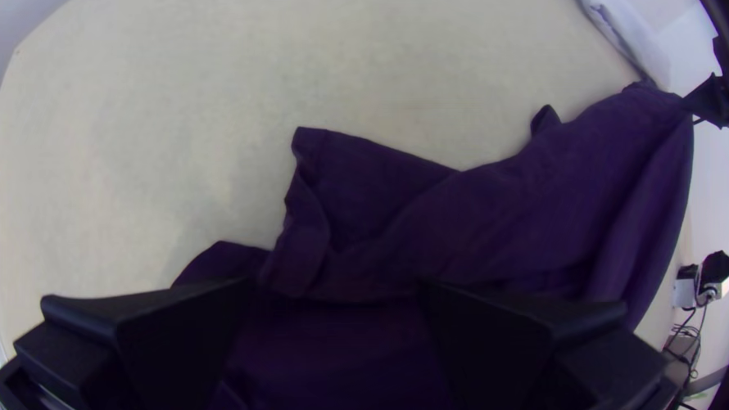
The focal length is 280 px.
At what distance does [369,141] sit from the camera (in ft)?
0.471

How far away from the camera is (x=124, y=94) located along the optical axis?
126mm

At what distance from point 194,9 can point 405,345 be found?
26.3 centimetres

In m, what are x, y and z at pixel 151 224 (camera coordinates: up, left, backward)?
(-0.010, 0.114, -0.120)

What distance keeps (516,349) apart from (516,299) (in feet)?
0.050

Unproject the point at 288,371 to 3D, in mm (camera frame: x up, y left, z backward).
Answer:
(-77, 33, -111)

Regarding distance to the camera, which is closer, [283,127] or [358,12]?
[283,127]

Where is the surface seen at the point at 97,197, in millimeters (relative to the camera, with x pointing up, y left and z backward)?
(6, 159, -113)

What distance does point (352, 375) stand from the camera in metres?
0.116

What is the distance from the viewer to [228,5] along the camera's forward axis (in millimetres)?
153

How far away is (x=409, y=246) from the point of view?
0.120 meters

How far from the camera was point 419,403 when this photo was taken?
12.7 centimetres

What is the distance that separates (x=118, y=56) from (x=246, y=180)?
15.7 cm

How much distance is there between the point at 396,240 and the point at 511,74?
18.0 cm

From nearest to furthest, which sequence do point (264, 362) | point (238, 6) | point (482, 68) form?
point (264, 362) < point (238, 6) < point (482, 68)

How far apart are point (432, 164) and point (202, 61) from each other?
15.4 cm

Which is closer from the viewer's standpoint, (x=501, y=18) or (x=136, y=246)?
(x=136, y=246)

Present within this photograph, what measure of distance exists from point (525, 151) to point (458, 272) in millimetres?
82

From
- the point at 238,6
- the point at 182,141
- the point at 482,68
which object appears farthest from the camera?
the point at 482,68

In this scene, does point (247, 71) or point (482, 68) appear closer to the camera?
point (247, 71)

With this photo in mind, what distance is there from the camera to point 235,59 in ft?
0.480

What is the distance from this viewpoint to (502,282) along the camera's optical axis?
13.2cm

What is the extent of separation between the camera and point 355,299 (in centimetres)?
12.2
